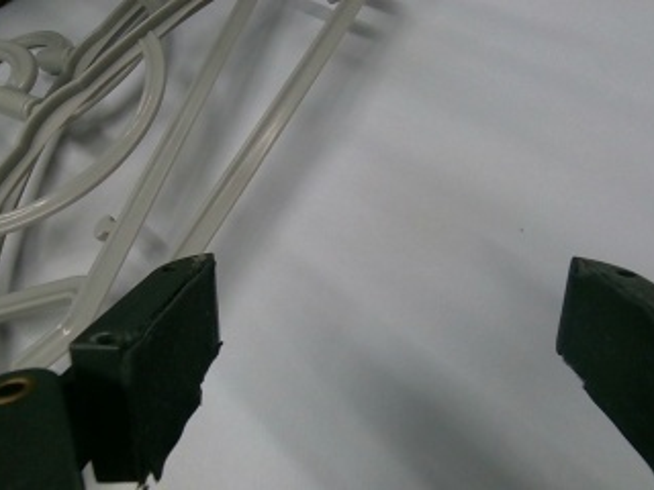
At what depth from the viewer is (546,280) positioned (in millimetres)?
149

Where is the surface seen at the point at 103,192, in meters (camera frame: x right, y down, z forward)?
(-0.105, -0.024, 0.212)

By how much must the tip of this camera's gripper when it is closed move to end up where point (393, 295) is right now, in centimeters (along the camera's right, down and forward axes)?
(1.0, 1.1, 4.6)

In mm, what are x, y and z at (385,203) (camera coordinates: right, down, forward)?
(24, -17, 179)

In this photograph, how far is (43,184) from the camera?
0.22 meters

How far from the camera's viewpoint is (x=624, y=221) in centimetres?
15.5

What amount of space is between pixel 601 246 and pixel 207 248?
0.490 feet

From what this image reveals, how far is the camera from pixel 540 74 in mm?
200

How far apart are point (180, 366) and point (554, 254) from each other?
0.434ft

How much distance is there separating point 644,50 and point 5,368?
0.30m

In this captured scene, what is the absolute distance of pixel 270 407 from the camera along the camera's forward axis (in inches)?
5.73

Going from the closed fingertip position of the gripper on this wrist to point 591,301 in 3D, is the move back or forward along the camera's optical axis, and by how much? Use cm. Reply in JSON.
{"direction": "back", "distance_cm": 3.0}

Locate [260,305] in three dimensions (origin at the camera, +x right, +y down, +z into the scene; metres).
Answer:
(-0.024, 0.022, 0.166)

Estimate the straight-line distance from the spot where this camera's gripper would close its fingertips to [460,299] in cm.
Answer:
5.3

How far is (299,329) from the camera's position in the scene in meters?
0.16

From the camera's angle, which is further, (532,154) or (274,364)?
(532,154)

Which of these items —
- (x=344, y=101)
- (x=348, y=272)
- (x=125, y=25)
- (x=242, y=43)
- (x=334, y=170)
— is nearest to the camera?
(x=348, y=272)

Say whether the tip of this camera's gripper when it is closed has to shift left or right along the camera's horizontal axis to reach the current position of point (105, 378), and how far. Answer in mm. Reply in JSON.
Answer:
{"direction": "left", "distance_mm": 44}

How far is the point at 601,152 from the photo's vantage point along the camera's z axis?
172 millimetres

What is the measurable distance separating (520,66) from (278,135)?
0.387ft

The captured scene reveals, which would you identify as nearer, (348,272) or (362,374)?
(362,374)

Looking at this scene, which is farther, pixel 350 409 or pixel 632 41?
pixel 632 41

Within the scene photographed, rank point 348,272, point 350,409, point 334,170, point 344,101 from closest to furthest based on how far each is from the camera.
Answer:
point 350,409, point 348,272, point 334,170, point 344,101

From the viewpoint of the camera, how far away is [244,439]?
5.59 inches

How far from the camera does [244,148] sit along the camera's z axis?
203mm

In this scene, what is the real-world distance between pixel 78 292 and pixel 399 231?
0.12 meters

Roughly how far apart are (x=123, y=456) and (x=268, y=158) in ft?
0.51
